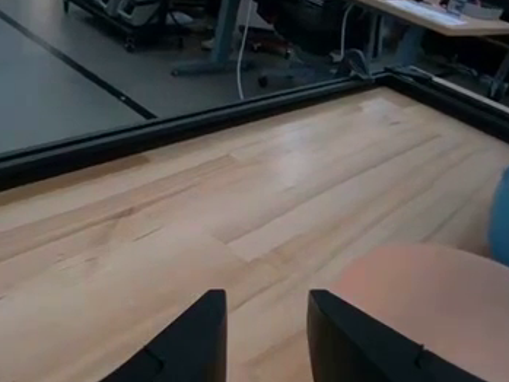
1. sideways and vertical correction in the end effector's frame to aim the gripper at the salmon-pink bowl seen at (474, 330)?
right by 14.8 cm, down by 10.6 cm
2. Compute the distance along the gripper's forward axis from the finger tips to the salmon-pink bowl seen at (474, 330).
16.6 cm
